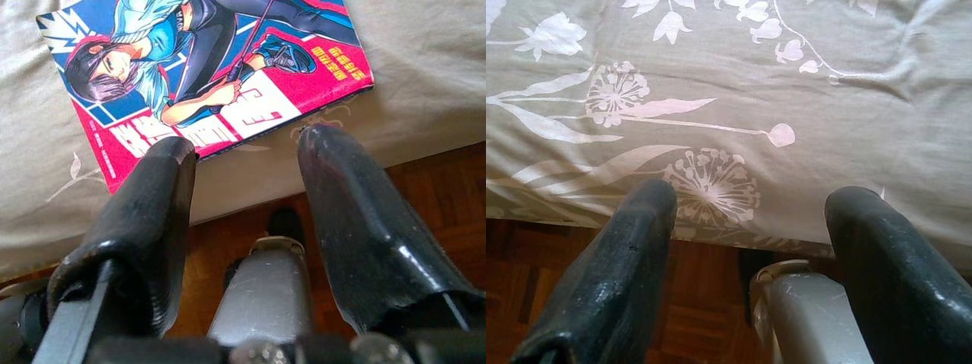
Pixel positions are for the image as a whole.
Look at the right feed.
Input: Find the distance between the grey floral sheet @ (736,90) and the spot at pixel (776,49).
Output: Approx. 5.0 cm.
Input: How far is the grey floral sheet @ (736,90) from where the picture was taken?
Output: Approx. 25.5 cm.
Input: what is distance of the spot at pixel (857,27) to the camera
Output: Approx. 25.5 cm.
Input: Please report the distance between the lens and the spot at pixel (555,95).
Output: Approx. 26.5 cm.
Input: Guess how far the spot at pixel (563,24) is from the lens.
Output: Approx. 27.1 cm.
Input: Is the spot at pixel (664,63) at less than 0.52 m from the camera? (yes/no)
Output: Yes.
